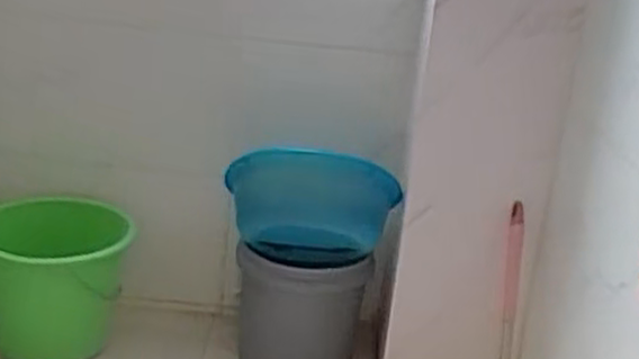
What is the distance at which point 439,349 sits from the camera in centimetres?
164.1

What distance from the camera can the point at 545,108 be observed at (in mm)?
1634

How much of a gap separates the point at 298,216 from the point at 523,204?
414 millimetres

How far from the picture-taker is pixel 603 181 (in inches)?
50.24

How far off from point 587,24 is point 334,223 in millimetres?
575

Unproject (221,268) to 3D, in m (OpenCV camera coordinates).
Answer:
(-0.214, 0.193, 1.878)

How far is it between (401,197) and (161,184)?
56.3 cm

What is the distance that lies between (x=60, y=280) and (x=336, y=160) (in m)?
0.568

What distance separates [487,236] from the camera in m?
1.551

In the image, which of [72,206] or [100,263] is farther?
[72,206]

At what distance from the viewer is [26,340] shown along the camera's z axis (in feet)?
5.478

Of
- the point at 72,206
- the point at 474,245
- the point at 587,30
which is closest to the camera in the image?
the point at 587,30

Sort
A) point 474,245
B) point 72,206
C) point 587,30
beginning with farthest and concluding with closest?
point 72,206 → point 474,245 → point 587,30

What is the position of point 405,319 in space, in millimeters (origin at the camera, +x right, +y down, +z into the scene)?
(167, 268, 1660)

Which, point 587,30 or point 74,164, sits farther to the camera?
point 74,164

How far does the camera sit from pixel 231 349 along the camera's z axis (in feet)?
5.928

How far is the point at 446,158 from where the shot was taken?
187.2 cm

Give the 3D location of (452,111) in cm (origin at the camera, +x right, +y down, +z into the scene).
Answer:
(27.8, -14.1, 176.1)

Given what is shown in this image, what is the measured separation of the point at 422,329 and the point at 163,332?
1.891ft

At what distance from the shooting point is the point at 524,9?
1413 millimetres

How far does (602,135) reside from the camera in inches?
49.27

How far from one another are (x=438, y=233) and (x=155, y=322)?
2.251ft
